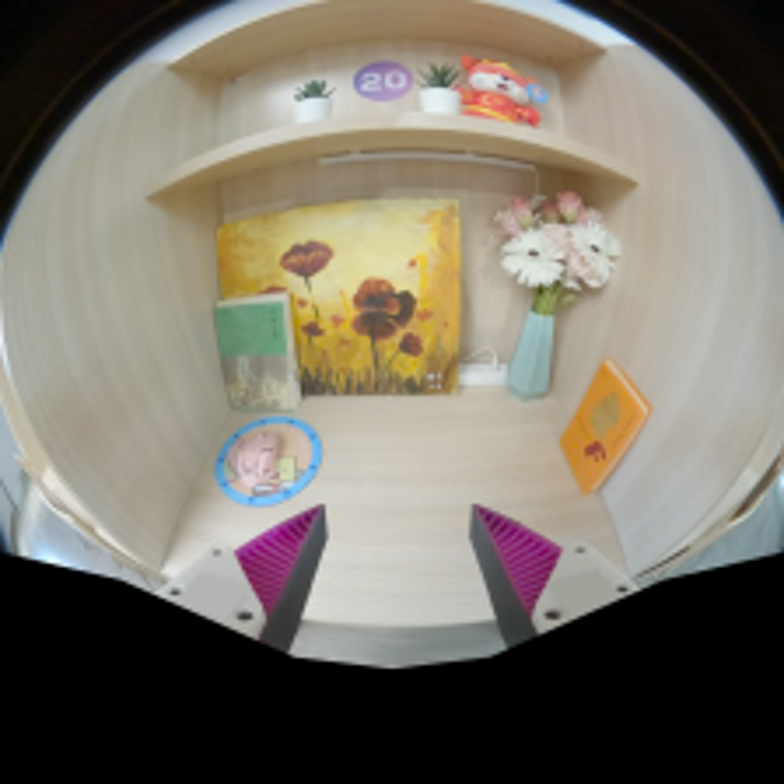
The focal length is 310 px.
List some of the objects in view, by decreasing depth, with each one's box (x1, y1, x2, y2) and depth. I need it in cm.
- white power strip: [458, 364, 508, 385]; 66.7 cm
- green and gray book: [214, 294, 301, 410]; 57.4 cm
- light blue vase: [508, 312, 553, 399]; 55.4 cm
- poppy flower painting: [217, 200, 462, 396]; 54.8 cm
- round blue coaster: [214, 416, 322, 508]; 49.1 cm
- pink and white flower bouquet: [494, 192, 620, 315]; 39.5 cm
- orange book: [560, 360, 651, 494]; 37.5 cm

